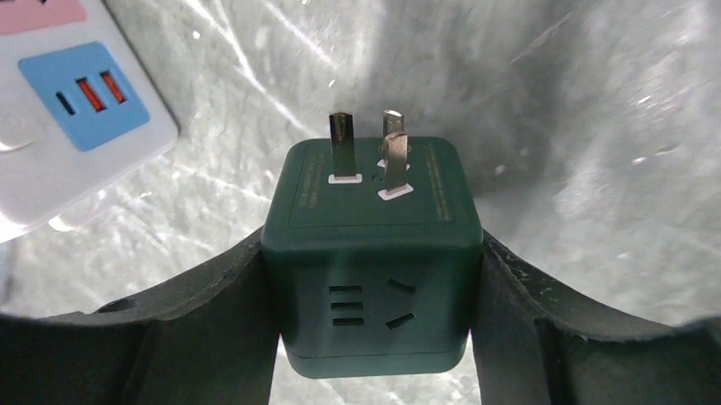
If I'm facing the camera, should I look to my left or right of the white power strip to find the dark green cube plug?
=> left
To put a marker next to the dark green cube plug on the side farthest from the white power strip, should it go on the left or right of the dark green cube plug in the photo?
=> right
Suppose the gripper picks items starting from the bottom of the frame and working up. Which of the dark green cube plug or the white power strip does it pick second?
=> the white power strip
